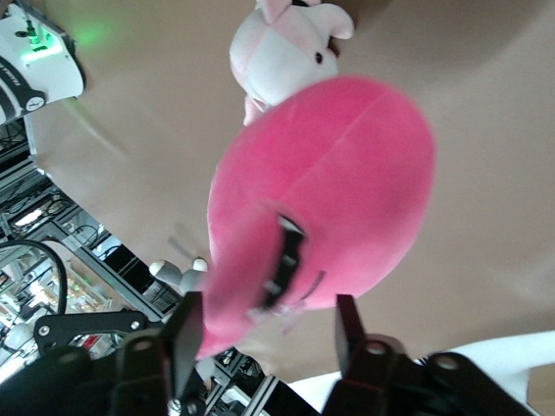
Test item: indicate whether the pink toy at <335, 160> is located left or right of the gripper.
right
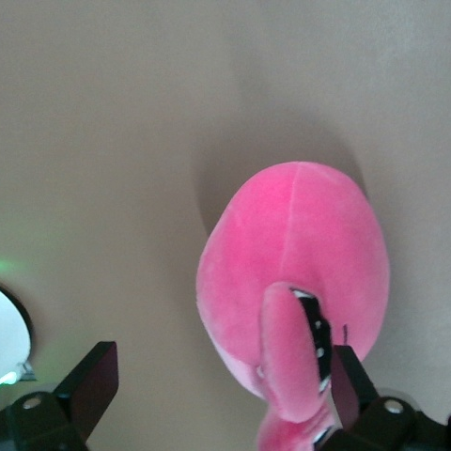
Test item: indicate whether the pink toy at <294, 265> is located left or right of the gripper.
right
